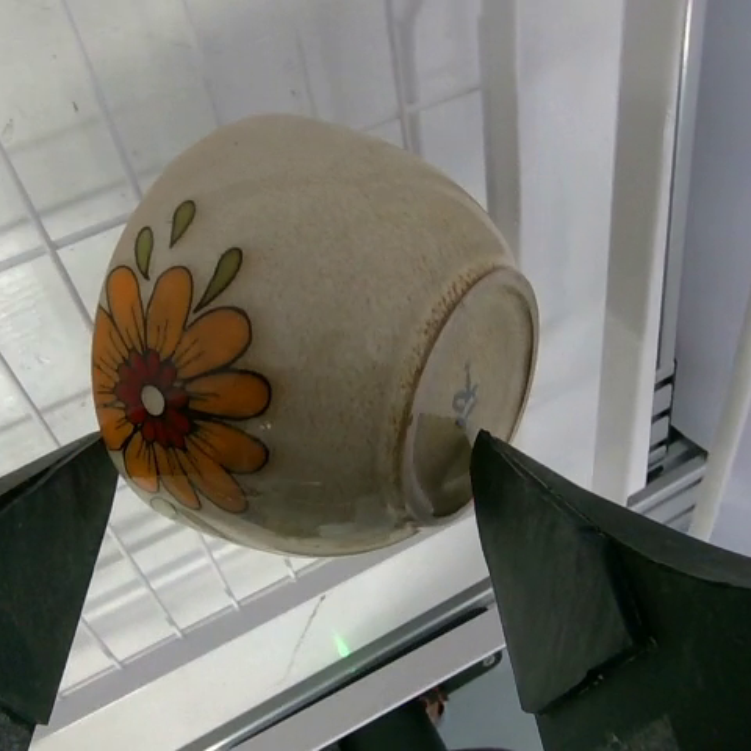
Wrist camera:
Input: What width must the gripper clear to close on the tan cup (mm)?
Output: 101 mm
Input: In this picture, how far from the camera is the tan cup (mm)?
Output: 106 mm
